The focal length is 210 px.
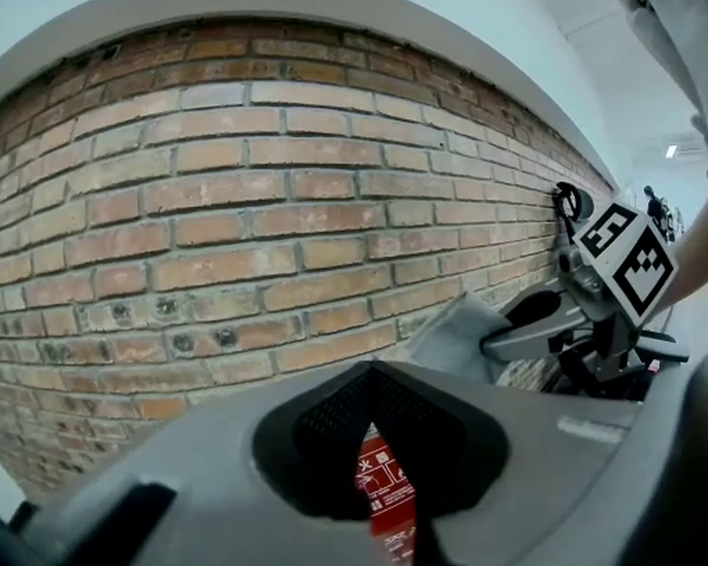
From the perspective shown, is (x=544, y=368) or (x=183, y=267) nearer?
(x=183, y=267)

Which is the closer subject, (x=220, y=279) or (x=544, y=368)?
(x=220, y=279)

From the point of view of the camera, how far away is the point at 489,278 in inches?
20.19

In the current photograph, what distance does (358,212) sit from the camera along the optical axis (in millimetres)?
358

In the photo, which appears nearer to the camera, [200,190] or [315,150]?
[200,190]

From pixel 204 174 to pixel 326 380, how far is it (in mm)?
349

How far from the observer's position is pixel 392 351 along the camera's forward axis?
0.429 metres

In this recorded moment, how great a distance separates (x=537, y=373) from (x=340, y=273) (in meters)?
1.081

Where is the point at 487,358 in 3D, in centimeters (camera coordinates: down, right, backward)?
(8.6, 14.4, -20.0)

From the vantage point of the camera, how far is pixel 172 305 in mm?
276

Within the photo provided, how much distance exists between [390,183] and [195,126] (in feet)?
1.185

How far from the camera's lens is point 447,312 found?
0.197 m

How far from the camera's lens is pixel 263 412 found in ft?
0.195

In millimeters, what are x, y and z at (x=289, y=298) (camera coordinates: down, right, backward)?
(27, -107, -341)

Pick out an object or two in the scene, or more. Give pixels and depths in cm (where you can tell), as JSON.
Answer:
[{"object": "cloth", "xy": [460, 329], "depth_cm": 19.9}, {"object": "box", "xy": [388, 498]}]

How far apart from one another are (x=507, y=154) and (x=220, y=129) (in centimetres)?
75.7

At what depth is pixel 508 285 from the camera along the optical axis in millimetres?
554

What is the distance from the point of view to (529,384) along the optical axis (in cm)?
74.2
